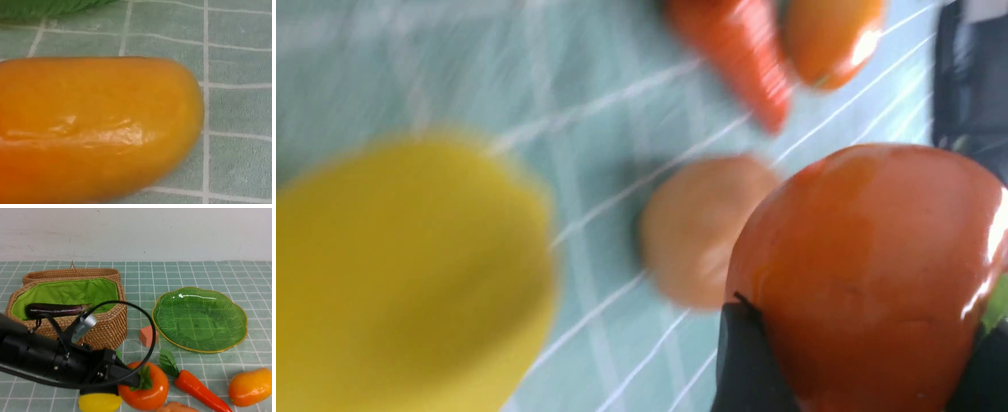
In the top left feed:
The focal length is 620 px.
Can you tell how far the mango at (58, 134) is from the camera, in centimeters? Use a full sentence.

The distance between the lens and the mango at (58, 134) is 23.8 cm.

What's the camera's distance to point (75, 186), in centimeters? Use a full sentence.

Point (75, 186) is at a depth of 24.4 cm.

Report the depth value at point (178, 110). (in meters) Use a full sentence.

The camera is separated from point (178, 110) by 0.257 m.

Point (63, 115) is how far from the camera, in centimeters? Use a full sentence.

Measured from the camera, point (63, 115) is 24.1 cm away.

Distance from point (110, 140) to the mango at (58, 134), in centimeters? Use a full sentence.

Going straight from the mango at (58, 134) to point (110, 140) covers 2.0 cm.

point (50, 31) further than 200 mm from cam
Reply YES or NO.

YES

